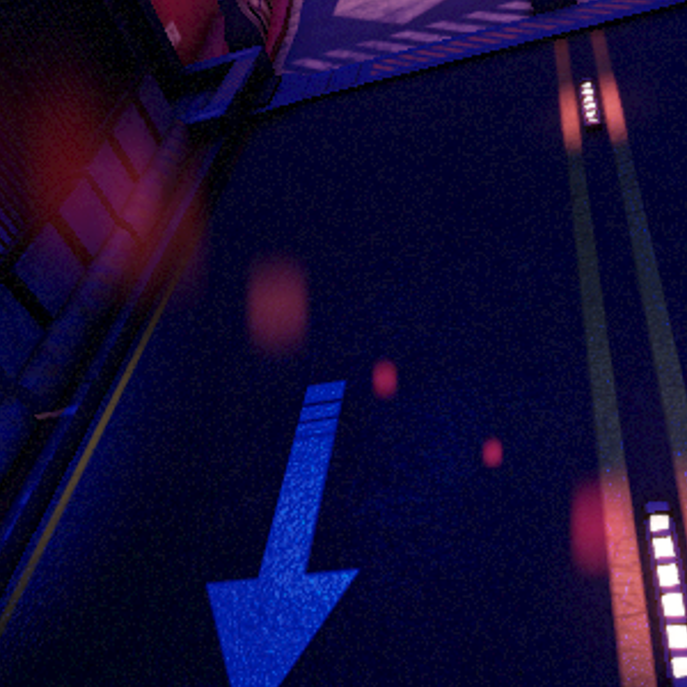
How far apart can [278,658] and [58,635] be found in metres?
1.80

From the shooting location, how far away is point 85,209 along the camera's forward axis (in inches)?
330

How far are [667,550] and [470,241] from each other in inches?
156

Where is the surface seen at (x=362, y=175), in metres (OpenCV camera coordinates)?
(0.29, -1.96, 9.05)

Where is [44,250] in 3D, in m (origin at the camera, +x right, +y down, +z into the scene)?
(-2.81, -0.83, 7.69)

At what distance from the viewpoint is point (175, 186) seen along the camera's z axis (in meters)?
10.2

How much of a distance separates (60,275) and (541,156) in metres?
5.08

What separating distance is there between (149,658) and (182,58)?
11459 millimetres

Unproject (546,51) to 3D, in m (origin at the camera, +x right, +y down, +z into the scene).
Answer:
(2.74, -3.83, 9.92)

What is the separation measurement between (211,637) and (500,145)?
6.14m

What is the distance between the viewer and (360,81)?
437 inches

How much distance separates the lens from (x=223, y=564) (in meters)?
5.28

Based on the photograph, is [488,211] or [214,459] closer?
[214,459]

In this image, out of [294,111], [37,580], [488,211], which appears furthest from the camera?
[294,111]

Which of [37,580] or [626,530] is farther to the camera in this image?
[37,580]

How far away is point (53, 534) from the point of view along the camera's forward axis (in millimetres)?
6188

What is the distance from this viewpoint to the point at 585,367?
17.8ft

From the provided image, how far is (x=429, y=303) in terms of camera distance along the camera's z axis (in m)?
6.71

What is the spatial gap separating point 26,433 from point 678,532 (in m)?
5.61

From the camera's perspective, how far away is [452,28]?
11702mm

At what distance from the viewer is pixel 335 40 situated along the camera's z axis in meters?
13.1

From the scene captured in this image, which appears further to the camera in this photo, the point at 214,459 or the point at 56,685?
the point at 214,459

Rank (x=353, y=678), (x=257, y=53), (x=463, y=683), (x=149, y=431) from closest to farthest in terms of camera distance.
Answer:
(x=463, y=683) < (x=353, y=678) < (x=149, y=431) < (x=257, y=53)
